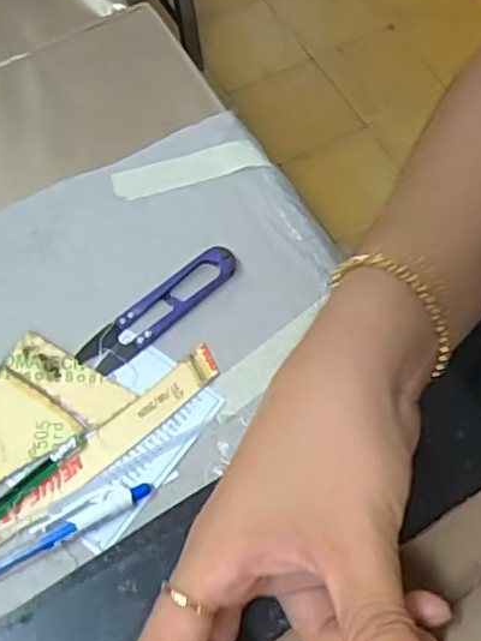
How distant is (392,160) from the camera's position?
1.293m

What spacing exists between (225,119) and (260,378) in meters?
0.160

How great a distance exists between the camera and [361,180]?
1.283 m

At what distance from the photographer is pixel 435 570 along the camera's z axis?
25.4 centimetres

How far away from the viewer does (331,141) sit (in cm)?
132.7

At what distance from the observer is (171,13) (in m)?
1.344

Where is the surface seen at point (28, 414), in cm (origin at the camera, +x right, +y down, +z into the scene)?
(-10.3, 4.6, 32.3)

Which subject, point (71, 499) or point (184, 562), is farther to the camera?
point (71, 499)

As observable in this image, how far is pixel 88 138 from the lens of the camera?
40.7 cm

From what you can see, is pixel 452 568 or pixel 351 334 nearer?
pixel 351 334

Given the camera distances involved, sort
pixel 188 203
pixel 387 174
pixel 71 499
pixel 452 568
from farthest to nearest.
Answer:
1. pixel 387 174
2. pixel 188 203
3. pixel 71 499
4. pixel 452 568

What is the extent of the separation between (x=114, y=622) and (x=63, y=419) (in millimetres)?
108

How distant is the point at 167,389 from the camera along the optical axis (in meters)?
0.335

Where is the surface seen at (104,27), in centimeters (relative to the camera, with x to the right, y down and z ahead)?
(-8.7, -18.7, 43.9)

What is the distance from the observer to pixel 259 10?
4.870ft

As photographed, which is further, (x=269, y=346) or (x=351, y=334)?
(x=269, y=346)

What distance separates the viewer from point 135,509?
30.8 cm

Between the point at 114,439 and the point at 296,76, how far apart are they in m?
1.202

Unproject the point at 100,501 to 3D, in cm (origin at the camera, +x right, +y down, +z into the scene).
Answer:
(-6.5, 8.3, 30.5)

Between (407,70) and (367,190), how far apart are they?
32.5cm

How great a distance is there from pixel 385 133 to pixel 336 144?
96 millimetres

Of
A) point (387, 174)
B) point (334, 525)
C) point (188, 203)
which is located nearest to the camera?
point (334, 525)

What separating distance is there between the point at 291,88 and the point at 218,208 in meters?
1.078
